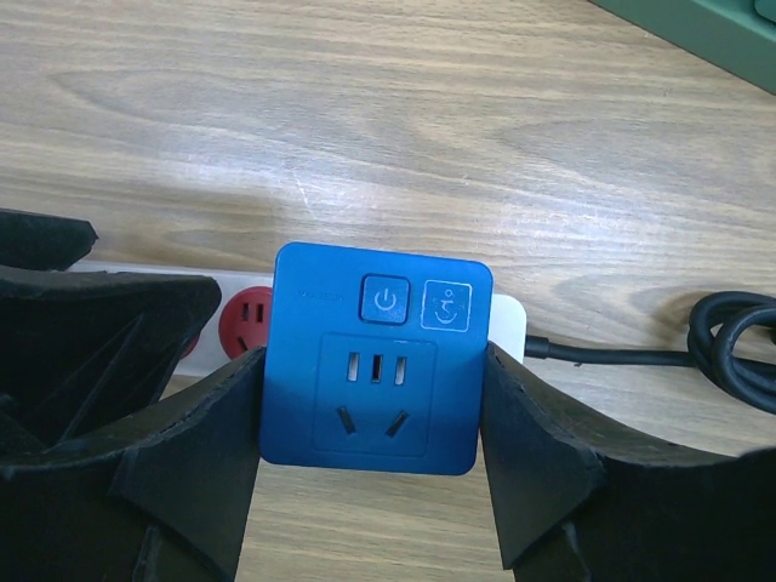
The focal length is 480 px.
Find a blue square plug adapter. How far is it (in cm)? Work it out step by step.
Pixel: (376, 366)
Edge pixels: (364, 470), (386, 253)
Size in pixels = sqrt((386 - 364)^2 + (470 - 253)^2) = 218 px
Actual size: about 5.6 cm
Distance = focal length * actual size / size in pixels = 480 * 5.6 / 218 = 12.3 cm
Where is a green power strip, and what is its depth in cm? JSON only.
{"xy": [731, 33], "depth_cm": 19.3}
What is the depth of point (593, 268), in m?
0.22
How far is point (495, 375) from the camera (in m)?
0.12
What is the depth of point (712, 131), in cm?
21.5
